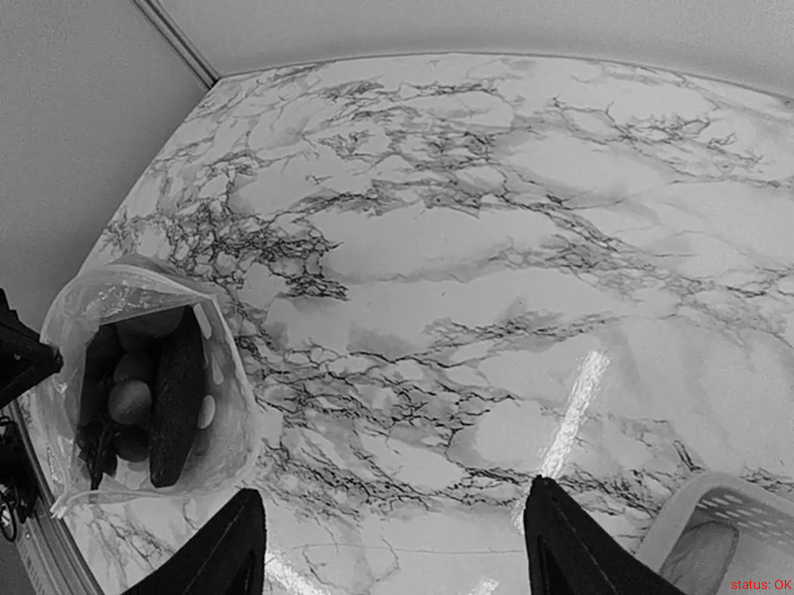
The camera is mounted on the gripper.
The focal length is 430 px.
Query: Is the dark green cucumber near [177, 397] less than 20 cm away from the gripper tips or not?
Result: no
